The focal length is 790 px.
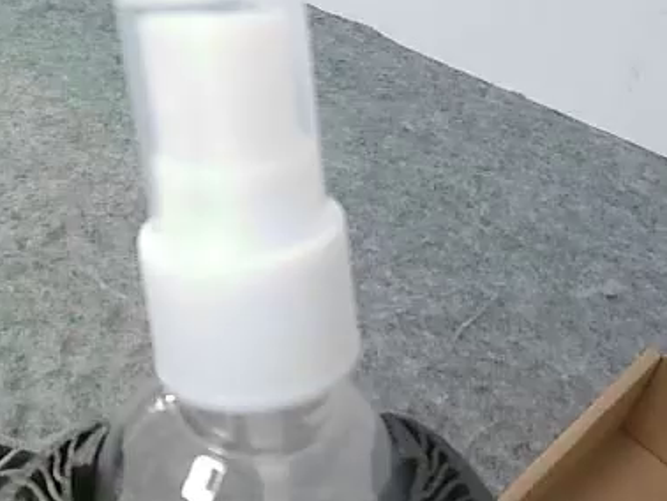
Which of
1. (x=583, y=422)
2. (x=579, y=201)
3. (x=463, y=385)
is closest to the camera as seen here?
(x=583, y=422)

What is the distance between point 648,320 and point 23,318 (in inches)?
11.09

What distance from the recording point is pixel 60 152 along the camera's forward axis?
1.376ft

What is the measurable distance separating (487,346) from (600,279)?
0.07 m

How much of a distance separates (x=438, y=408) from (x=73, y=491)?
0.804 feet

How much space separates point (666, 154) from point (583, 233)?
0.287ft

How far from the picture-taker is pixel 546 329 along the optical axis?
14.36 inches

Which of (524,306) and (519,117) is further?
(519,117)

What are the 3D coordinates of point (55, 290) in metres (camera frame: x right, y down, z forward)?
(-0.126, 0.018, 0.354)

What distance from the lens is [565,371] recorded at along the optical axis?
350 millimetres

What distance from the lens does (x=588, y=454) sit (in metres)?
0.31

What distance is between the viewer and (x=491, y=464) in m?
0.31

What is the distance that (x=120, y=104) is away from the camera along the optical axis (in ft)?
1.48

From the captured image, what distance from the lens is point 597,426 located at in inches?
11.00

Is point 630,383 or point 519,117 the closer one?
point 630,383

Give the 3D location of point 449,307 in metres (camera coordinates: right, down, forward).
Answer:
(0.053, 0.026, 0.368)

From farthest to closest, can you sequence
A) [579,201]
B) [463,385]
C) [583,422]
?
[579,201]
[463,385]
[583,422]

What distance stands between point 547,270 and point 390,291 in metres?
0.08

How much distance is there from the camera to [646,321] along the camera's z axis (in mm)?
374

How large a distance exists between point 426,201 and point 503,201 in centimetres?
4.1

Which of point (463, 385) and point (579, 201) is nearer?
point (463, 385)

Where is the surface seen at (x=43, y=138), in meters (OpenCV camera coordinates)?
(-0.158, -0.061, 0.426)

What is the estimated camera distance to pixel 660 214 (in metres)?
0.43
